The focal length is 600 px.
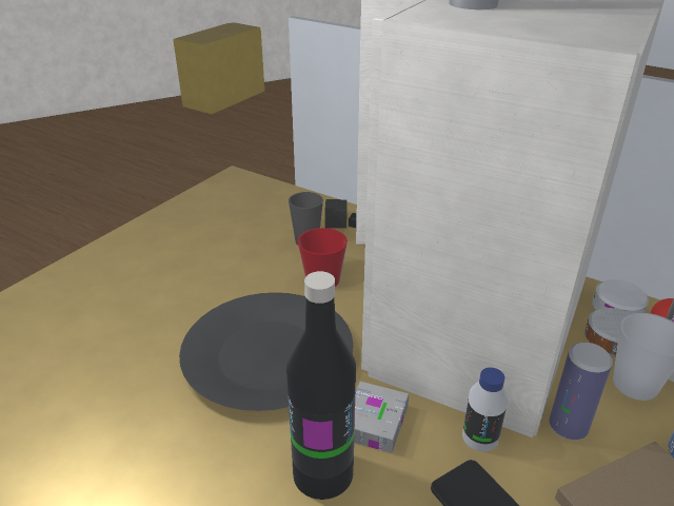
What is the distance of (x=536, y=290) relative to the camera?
0.690m

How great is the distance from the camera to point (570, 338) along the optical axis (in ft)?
3.184

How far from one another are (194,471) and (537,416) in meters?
0.447

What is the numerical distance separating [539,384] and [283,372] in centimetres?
36.7

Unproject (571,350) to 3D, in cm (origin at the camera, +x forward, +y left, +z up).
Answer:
(75.6, -29.7, -12.3)

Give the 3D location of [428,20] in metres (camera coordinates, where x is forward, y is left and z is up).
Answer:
(0.625, -0.095, 0.241)

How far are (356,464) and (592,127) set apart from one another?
492 mm

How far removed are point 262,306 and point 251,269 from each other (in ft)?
0.433

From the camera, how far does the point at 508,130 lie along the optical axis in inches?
24.14

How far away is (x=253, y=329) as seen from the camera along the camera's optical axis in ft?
3.234

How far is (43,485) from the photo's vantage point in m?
0.752

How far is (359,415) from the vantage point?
2.637ft

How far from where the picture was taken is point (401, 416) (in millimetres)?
809

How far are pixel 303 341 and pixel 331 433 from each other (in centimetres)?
11.8

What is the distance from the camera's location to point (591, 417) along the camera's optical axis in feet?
2.558

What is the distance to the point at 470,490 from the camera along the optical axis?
2.399ft

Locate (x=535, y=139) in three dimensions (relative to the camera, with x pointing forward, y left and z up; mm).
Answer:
(604, -201, 114)
